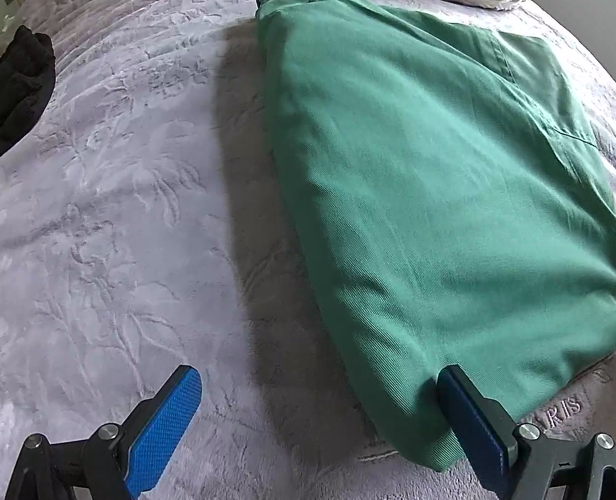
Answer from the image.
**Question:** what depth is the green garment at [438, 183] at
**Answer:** 5.5 inches

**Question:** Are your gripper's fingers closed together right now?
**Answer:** No, the two fingers are wide apart.

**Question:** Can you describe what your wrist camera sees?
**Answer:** A piece of green cloth, possibly a garment, lies on a pale grey-lilac cover with an embossed leafy pattern. Two dark gripper fingers with blue inner pads reach in from the bottom, and part of something black shows at the upper left.

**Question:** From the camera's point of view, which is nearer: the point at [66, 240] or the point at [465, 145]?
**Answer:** The point at [465, 145]

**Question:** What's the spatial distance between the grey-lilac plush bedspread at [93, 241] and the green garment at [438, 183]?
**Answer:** 9.3 inches

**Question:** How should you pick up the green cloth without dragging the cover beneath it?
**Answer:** Pinch just the green fabric, then lift gently.

